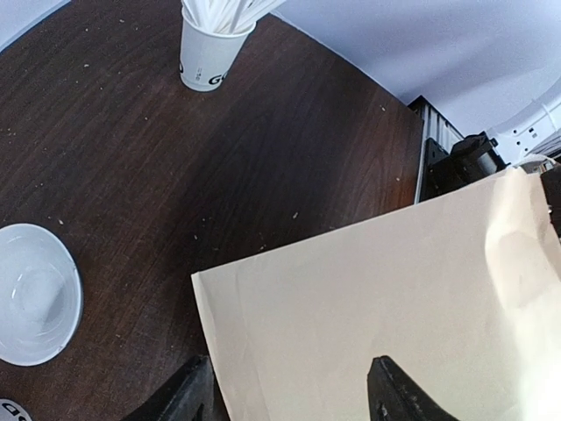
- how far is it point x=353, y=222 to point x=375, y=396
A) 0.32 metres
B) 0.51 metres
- A) 0.32 metres
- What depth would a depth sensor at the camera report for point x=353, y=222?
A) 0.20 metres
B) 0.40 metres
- B) 0.40 metres
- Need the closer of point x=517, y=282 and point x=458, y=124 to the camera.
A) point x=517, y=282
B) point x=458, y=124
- A) point x=517, y=282
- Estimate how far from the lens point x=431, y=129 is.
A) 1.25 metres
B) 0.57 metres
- B) 0.57 metres
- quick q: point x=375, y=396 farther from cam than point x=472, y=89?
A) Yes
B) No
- B) No
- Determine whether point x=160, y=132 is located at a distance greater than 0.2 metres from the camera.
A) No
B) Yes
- B) Yes
